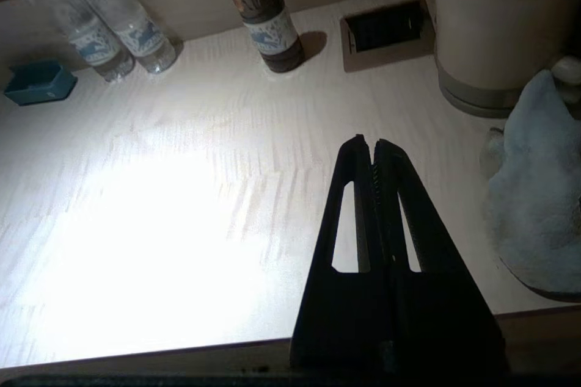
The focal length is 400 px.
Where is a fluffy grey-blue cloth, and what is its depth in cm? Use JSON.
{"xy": [550, 192], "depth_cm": 33.0}
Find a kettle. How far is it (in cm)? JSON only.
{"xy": [511, 13], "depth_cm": 35.1}
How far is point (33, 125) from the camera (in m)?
0.69
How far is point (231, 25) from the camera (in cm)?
68.7
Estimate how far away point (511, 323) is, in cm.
35.0
